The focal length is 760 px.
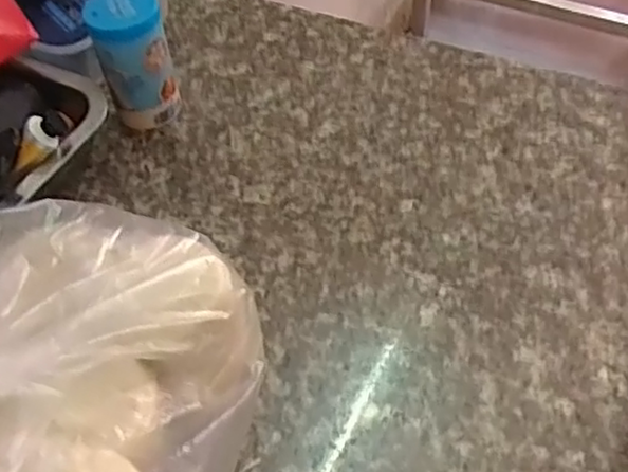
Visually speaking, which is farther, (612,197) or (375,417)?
(612,197)

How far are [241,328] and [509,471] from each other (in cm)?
15.1

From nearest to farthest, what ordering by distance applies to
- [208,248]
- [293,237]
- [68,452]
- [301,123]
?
[68,452] < [208,248] < [293,237] < [301,123]

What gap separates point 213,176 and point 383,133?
12.2 centimetres

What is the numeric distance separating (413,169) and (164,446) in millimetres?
255

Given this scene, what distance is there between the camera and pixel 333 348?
0.426 metres

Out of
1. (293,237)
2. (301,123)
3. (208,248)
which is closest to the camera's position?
(208,248)

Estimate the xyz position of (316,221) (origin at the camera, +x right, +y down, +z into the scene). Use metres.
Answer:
(0.002, -0.009, 0.483)

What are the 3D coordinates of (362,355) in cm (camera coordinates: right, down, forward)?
(2.7, 6.6, 42.2)

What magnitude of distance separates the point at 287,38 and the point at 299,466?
13.74 inches

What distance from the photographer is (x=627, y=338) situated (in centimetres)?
41.9

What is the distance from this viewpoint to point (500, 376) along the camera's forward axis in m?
0.410

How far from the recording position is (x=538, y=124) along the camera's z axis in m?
0.526

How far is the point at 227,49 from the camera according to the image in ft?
1.972

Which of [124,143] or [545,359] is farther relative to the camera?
[124,143]

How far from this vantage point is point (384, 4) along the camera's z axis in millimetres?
1586

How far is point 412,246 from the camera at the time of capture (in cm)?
46.8

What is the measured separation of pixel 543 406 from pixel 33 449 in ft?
0.826

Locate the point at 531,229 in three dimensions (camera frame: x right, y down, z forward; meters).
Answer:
(0.135, -0.004, 0.471)

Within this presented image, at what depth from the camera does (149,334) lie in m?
0.330

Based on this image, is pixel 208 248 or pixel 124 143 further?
pixel 124 143

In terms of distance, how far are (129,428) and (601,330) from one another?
0.853ft

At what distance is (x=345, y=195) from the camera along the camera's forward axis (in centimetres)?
49.7
